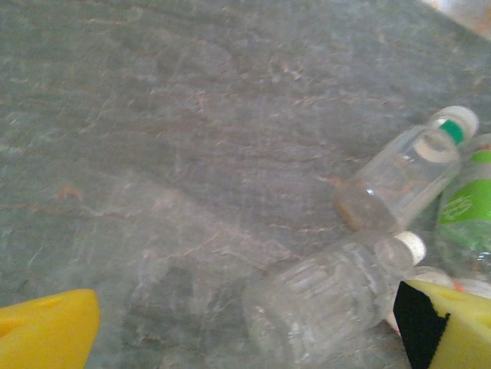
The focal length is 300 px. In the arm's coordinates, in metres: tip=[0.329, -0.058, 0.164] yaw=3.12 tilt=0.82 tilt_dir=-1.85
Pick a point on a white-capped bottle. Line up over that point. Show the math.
White-capped bottle: at (386, 195)
Where the gripper would land: (196, 292)
Error right in the picture ≈ 0.137 m
Error up in the picture ≈ 0.070 m
Picture right, in the arm's axes = (cos(yaw), sin(yaw)) = (cos(3.12), sin(3.12)) = (-1.000, 0.022)
Picture up, in the arm's axes = (-sin(yaw), cos(yaw)) = (-0.022, -1.000)
Move = error right × picture right + error up × picture up = 0.137 × (-1.000, 0.022) + 0.070 × (-0.022, -1.000) = (-0.139, -0.067) m
Goal = tip + move = (0.329, -0.058) + (-0.139, -0.067) = (0.190, -0.125) m
Length of the move = √((-0.139)² + (-0.067)²) = 0.154 m
Lined up before moving (within 0.02 m)? 0.154 ≥ 0.02, so no
